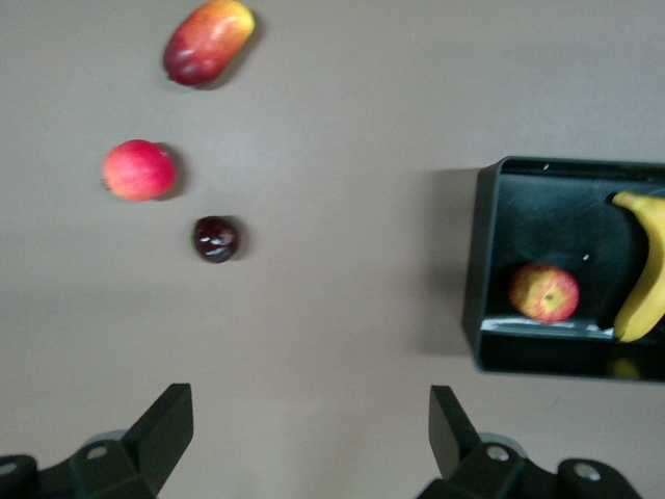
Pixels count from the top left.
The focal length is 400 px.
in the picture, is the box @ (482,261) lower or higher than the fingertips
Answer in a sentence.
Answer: The box @ (482,261) is higher in the picture.
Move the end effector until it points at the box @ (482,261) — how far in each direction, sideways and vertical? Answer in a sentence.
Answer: The lateral and vertical move bringing the gripper in line with the box @ (482,261) is 176 millimeters to the right and 28 millimeters up.
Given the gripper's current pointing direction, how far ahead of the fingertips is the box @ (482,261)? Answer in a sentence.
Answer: In the pointing direction, the distance still to close between the jaws and the box @ (482,261) is 295 millimeters.
